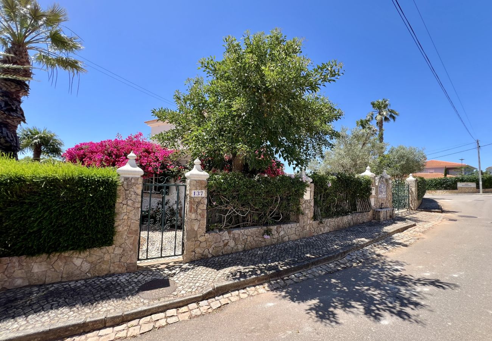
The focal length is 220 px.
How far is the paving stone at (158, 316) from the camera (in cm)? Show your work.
Edge pixels: (151, 318), (165, 314)
Real span: about 21.5 cm
Span in pixels = sqrt((165 - 151)^2 + (318 - 314)^2) = 15 px
Depth = focal length * real span / span in pixels = 220 * 21.5 / 15 = 315.3 cm
